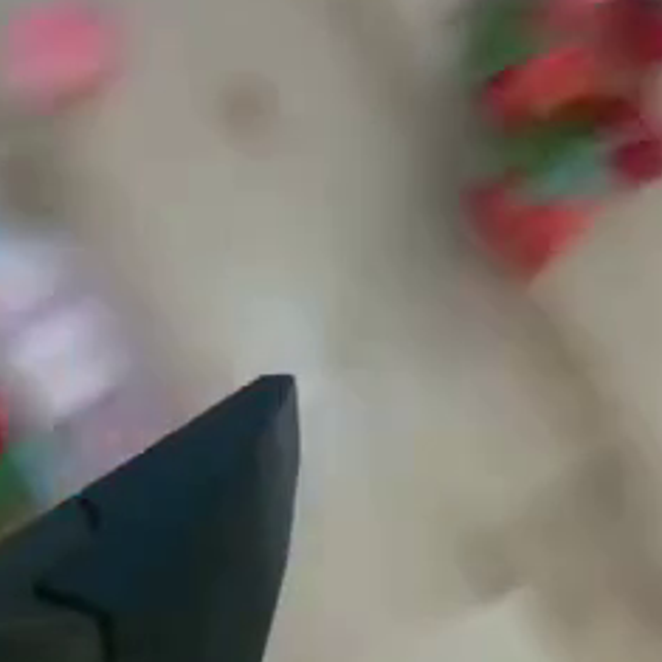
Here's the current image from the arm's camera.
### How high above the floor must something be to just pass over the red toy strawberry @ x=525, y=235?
Measured up from the floor, the highest point of the red toy strawberry @ x=525, y=235 is at 0.022 m.

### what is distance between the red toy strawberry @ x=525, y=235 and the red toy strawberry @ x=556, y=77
The red toy strawberry @ x=525, y=235 and the red toy strawberry @ x=556, y=77 are 0.040 m apart.

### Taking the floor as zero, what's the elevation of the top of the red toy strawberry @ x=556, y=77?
The top of the red toy strawberry @ x=556, y=77 is 0.028 m above the floor.

